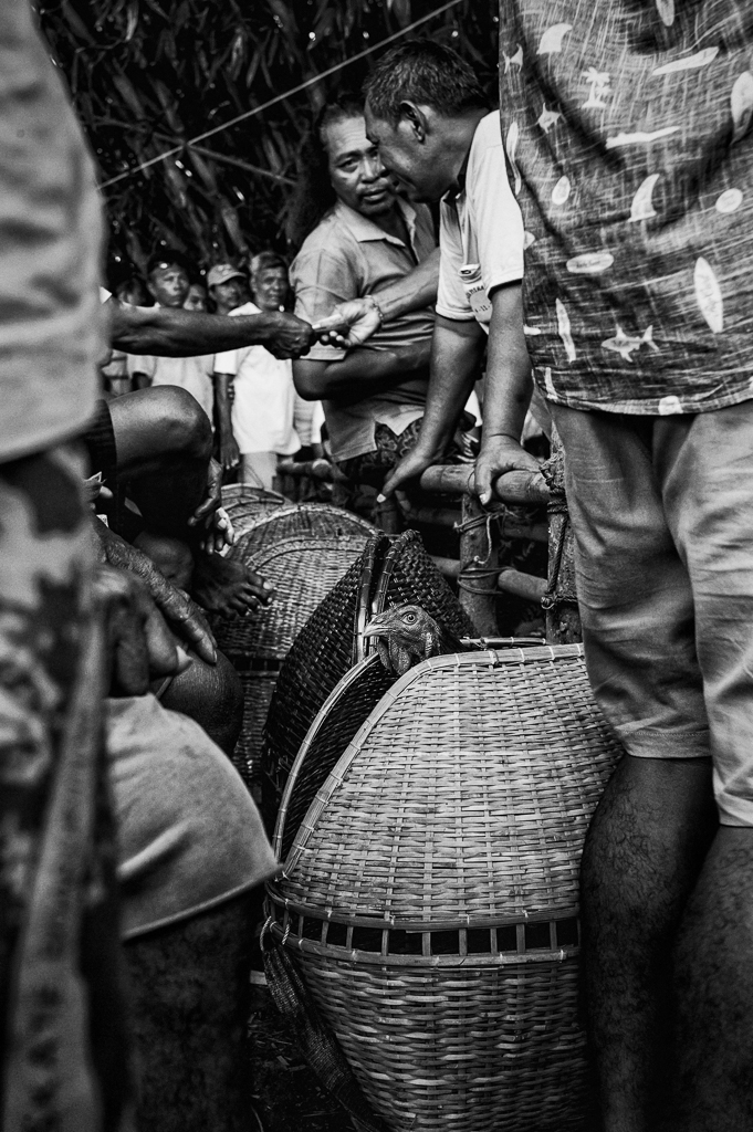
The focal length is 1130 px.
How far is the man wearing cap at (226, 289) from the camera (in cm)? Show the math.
Edges: (225, 262), (225, 315)
True size ≈ 36.5 cm
Size in pixels = 315 - 262 = 53 px
Distance from the camera = focal length · true size / size in pixels = 1130 · 36.5 / 53 = 778.2 cm
